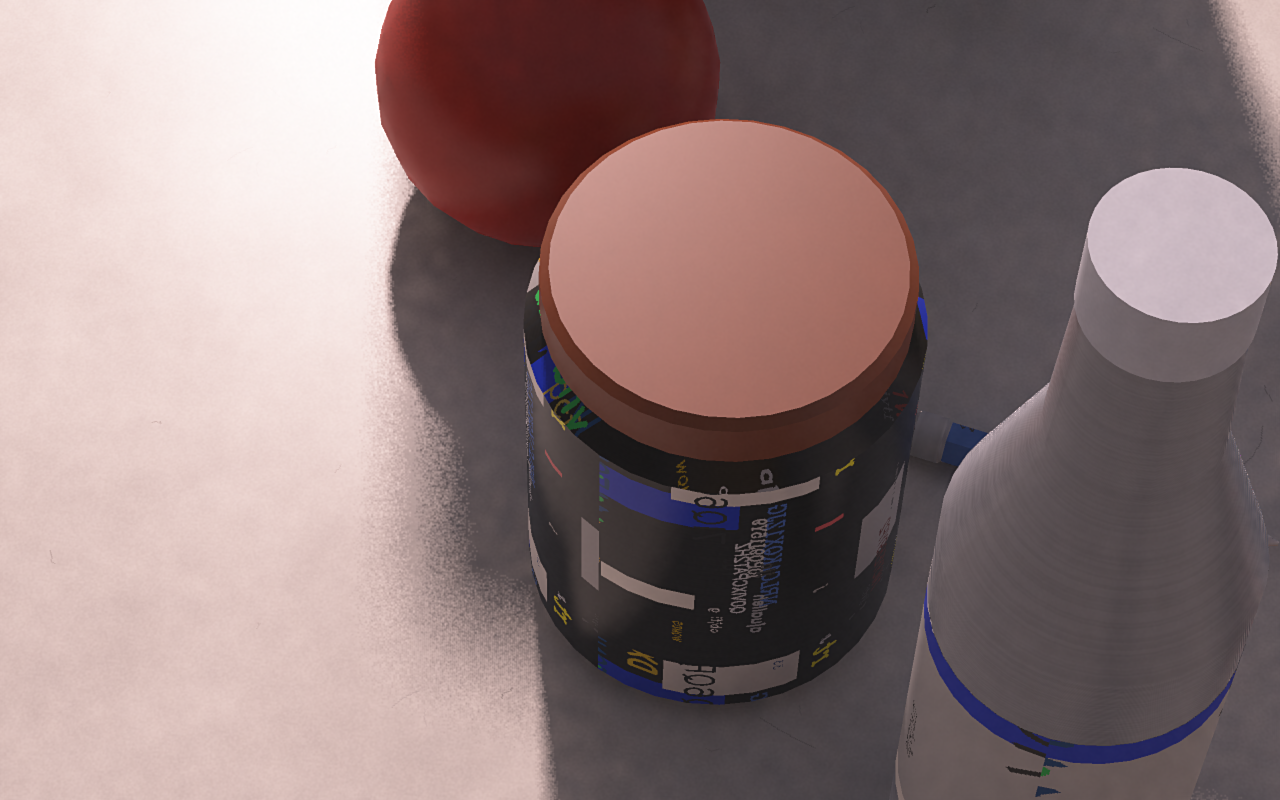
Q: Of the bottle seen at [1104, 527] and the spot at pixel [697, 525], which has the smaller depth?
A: The bottle seen at [1104, 527] is closer.
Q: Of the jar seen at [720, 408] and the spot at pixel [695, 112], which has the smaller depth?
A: The jar seen at [720, 408] is closer.
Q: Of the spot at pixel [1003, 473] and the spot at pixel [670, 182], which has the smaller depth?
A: The spot at pixel [1003, 473] is closer.
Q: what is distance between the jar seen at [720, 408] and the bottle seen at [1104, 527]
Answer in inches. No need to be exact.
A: They're about 4 in apart.
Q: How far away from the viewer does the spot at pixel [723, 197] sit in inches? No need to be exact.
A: I'd estimate 26 in.
